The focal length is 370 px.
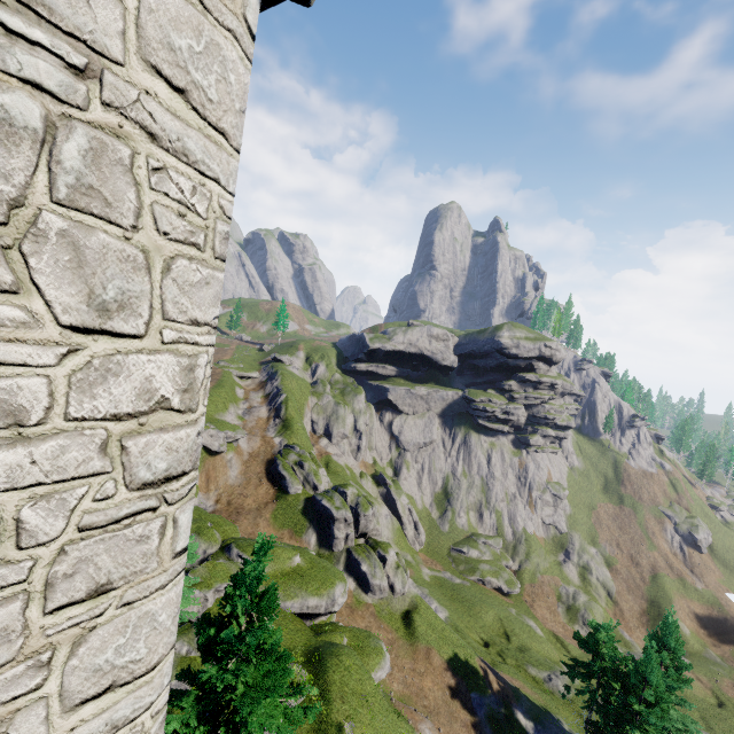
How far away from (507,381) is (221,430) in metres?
57.6

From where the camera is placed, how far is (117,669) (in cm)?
318

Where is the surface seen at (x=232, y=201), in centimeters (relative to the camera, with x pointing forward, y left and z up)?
(350, 129, 158)

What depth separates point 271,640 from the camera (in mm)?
13305

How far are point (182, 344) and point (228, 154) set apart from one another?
178 centimetres

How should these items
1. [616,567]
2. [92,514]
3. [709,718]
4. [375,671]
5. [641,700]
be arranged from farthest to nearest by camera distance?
[616,567] > [709,718] > [641,700] > [375,671] > [92,514]

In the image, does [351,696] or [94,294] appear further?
[351,696]

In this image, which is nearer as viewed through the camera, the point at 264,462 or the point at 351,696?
the point at 351,696

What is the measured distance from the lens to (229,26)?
122 inches

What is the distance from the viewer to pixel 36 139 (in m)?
2.21

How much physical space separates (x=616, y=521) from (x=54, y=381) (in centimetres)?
9465

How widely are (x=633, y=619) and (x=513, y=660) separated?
109 ft

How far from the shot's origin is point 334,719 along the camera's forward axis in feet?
59.0

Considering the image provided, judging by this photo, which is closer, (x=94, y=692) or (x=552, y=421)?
(x=94, y=692)

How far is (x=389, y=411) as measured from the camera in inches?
3012

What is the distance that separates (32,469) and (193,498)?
1462 mm

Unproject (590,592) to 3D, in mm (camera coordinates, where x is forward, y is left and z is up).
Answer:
(62875, -38216, -38609)

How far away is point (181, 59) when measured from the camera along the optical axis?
282cm

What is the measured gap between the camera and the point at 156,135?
276 centimetres

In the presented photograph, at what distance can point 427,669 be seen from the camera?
31906mm

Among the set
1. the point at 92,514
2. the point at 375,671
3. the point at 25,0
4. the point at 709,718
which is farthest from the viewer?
the point at 709,718

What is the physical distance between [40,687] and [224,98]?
4840mm

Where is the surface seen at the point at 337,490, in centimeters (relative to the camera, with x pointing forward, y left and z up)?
(4238, 338, -1424)
